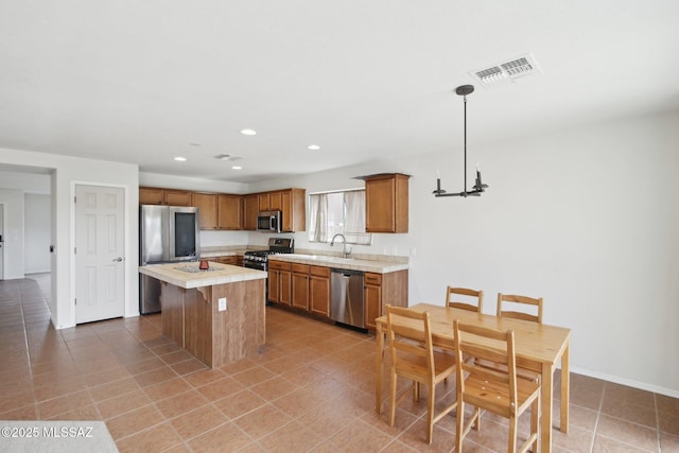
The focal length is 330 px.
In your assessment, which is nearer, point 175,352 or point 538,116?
point 538,116

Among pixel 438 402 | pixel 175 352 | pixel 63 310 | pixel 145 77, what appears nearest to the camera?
pixel 145 77

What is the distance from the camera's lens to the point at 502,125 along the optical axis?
10.6 feet

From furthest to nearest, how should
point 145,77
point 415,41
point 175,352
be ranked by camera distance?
1. point 175,352
2. point 145,77
3. point 415,41

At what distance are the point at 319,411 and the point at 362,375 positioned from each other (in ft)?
2.43

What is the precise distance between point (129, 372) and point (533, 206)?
4424 mm

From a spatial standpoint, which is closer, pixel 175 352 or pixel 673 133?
pixel 673 133

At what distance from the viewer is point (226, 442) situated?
2209 millimetres

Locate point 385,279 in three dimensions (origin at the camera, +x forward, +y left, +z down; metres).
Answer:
(4.28, -0.59, 0.68)

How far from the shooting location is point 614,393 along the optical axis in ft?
9.55

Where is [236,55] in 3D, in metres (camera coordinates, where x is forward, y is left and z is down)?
(1.91, 0.60, -0.98)

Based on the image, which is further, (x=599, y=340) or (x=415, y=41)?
(x=599, y=340)

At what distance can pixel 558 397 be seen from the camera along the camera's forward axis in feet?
9.44

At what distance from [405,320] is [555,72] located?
1975 millimetres

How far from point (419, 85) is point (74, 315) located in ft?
17.7

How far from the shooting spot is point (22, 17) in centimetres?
156

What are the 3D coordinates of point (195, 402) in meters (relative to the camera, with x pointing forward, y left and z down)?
(2.71, 1.17, 1.43)

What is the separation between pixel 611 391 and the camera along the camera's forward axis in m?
2.93

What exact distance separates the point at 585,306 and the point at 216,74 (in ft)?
12.5

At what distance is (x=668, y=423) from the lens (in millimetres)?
2477

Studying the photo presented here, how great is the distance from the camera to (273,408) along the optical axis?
2.62 meters

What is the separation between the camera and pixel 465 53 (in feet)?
6.18

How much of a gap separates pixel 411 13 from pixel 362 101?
42.5 inches
